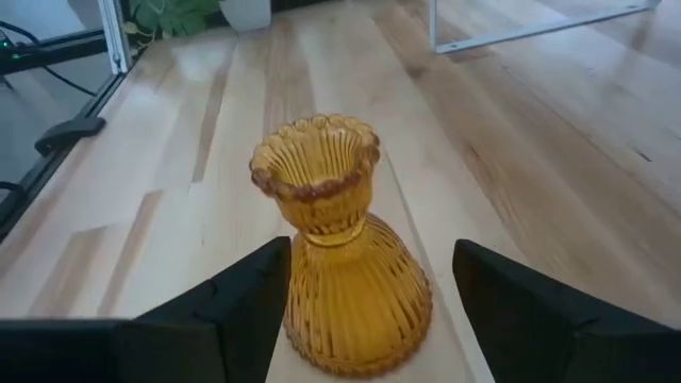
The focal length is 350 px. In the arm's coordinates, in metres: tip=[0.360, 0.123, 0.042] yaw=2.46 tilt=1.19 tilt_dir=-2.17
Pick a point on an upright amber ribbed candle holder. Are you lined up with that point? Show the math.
Upright amber ribbed candle holder: pixel (338, 255)
Where the gripper would land if lowered vertically: (384, 294)
Error right in the picture ≈ -0.014 m
Error up in the picture ≈ 0.008 m
Picture right, in the arm's axes = (cos(yaw), sin(yaw)) = (cos(2.46), sin(2.46)) = (-0.777, 0.630)
Picture up, in the arm's axes = (-sin(yaw), cos(yaw)) = (-0.630, -0.777)
Move = error right × picture right + error up × picture up = -0.014 × (-0.777, 0.630) + 0.008 × (-0.630, -0.777) = (0.006, -0.015) m
Target = tip + move = (0.360, 0.123) + (0.006, -0.015) = (0.366, 0.108) m
Length of the move = √(0.006² + (-0.015)²) = 0.016 m
Lined up (within 0.02 m)? 0.016 < 0.02, so yes
